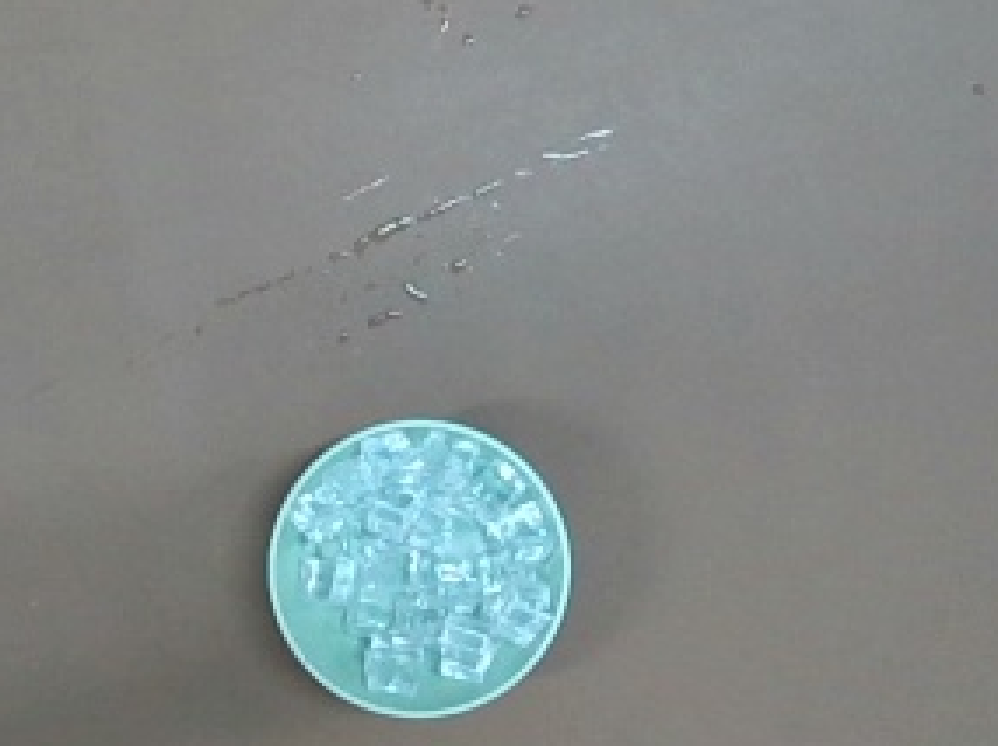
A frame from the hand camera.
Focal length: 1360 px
<question>Looking at the green bowl, how wide is it? Give it in centimetres. Leave out the unit.</question>
<answer>13.6</answer>
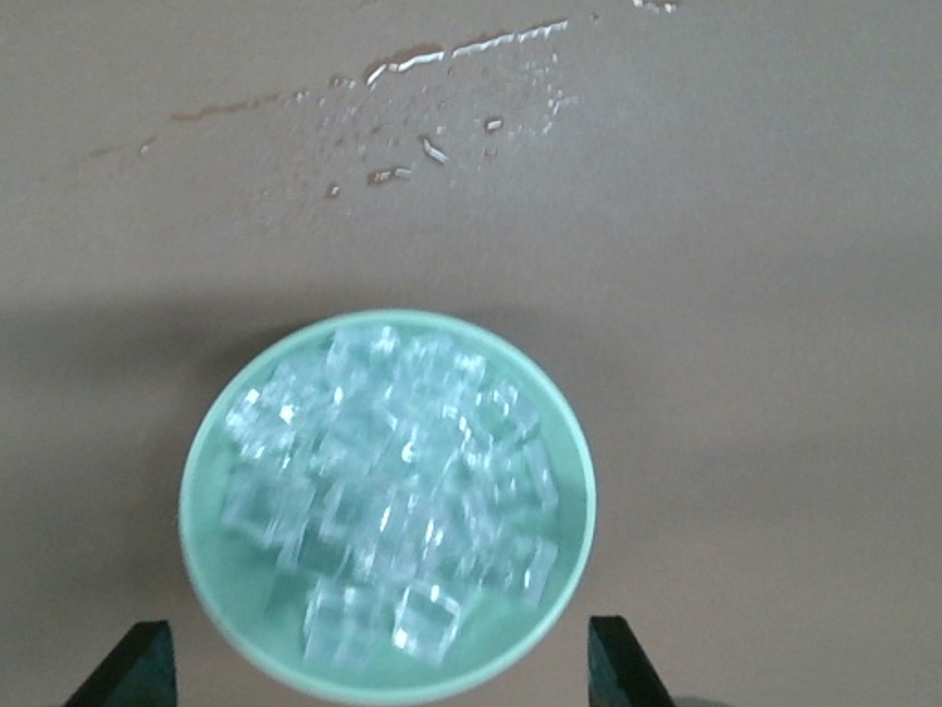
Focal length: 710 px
<question>Looking at the ice at <430, 610>, how wide is it? Give it in centimetres. Leave out the unit.</question>
<answer>2.3</answer>
